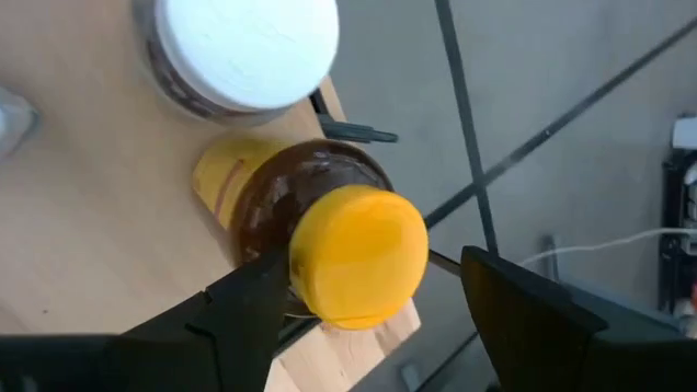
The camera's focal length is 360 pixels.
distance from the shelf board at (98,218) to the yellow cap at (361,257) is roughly 0.158 meters
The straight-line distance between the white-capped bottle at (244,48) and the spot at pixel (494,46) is 1.790 meters.
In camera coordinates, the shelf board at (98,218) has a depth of 0.188 meters.
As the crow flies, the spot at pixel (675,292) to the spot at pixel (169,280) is 4.108 meters.
